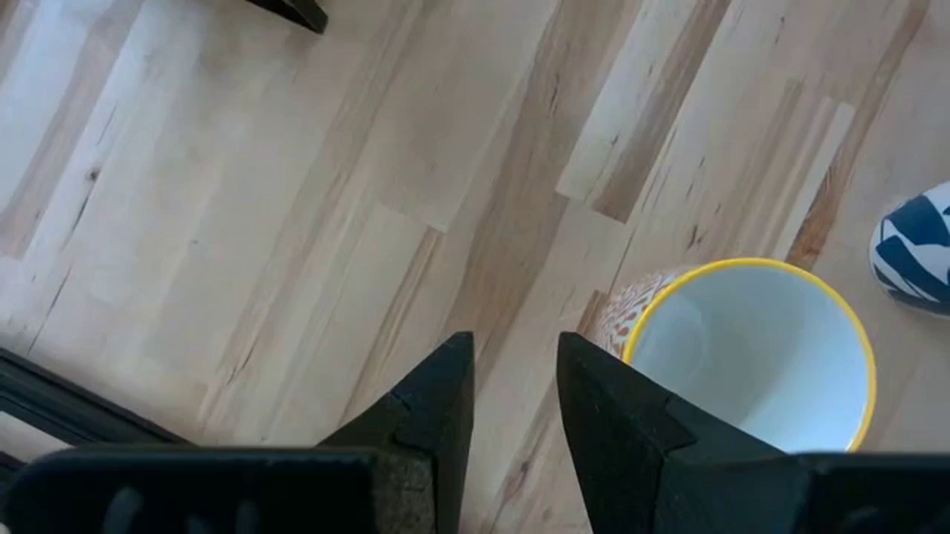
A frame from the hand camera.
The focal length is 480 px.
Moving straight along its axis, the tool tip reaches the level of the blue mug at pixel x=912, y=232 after 0.127 m.
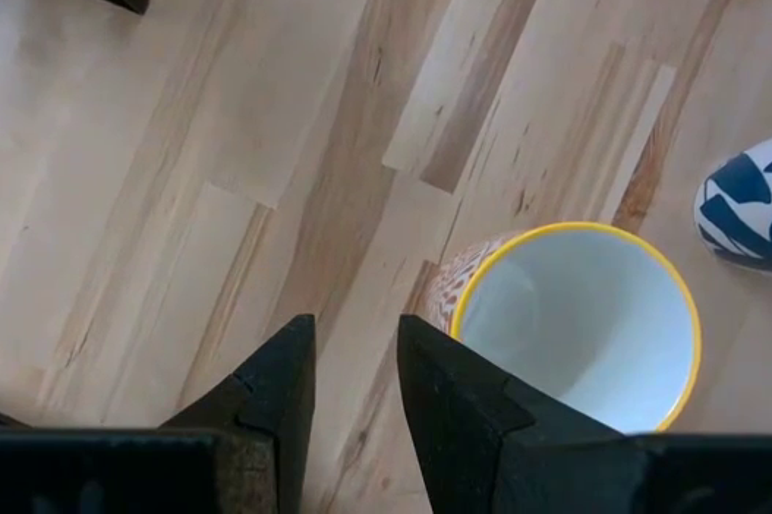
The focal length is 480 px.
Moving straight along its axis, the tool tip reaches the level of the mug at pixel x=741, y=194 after 0.127 m.
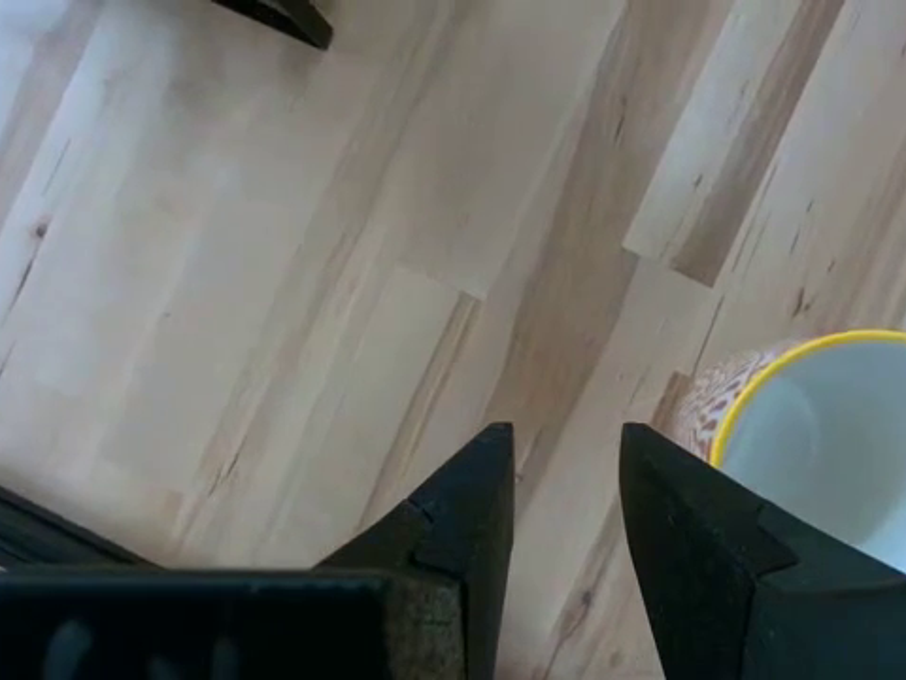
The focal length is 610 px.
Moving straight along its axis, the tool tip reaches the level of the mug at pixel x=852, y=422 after 0.139 m.
